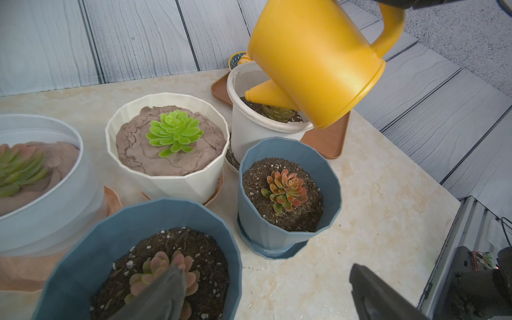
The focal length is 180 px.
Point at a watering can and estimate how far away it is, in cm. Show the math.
Position in the image: (312, 63)
Edges: (255, 26), (380, 77)
Size in the image = sqrt((380 - 255)**2 + (77 - 26)**2) = 135 px
Actual size ~ 12.2 cm
Depth = focal length * actual size / size in the image = 180 * 12.2 / 135 = 16.3 cm
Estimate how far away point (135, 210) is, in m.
0.165
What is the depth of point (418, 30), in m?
0.486
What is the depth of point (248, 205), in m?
0.196
